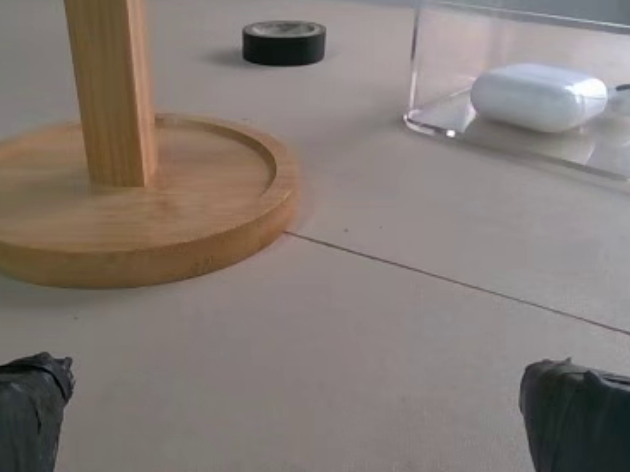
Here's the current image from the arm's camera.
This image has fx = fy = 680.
The width across the white earbud case works out to 3.1 cm.
Measured along its longest side, the white earbud case is about 6.0 cm.
From the lens, the white earbud case is about 31.2 cm away.
